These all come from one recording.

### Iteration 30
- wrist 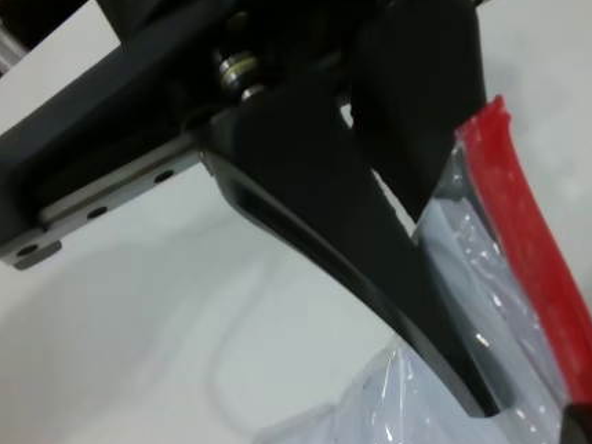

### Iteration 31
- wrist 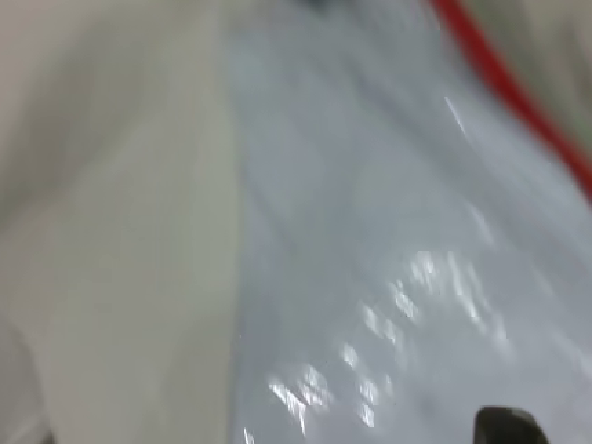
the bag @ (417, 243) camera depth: 366 millimeters.
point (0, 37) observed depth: 671 millimeters.
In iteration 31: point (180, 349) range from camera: 444 millimeters.
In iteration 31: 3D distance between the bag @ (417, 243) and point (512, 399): 80 millimeters.
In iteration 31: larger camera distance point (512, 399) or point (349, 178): Point (349, 178).
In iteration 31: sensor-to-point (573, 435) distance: 302 millimeters.
